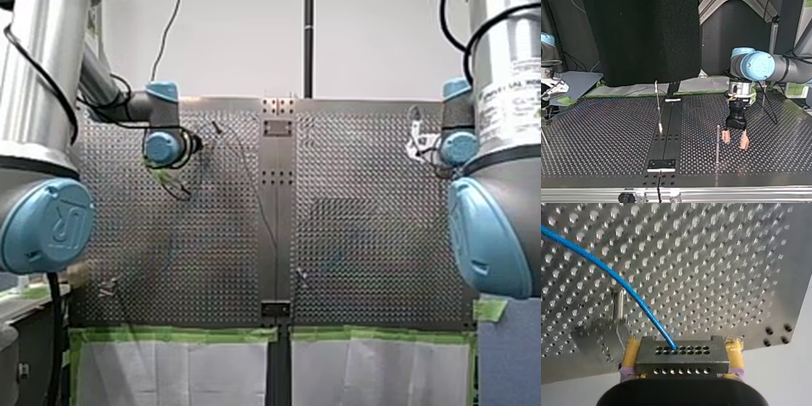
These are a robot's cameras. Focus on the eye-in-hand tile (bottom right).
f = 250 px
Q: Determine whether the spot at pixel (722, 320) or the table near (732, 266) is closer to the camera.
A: The table near (732, 266).
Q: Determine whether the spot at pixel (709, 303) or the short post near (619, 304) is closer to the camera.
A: The short post near (619, 304).
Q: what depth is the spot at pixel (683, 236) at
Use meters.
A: 0.309 meters.
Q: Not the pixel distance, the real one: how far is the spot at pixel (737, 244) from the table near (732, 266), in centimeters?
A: 3.3 centimeters.
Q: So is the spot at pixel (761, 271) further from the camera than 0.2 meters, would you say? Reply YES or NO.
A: YES.
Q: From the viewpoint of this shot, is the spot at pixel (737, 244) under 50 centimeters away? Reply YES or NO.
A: YES.
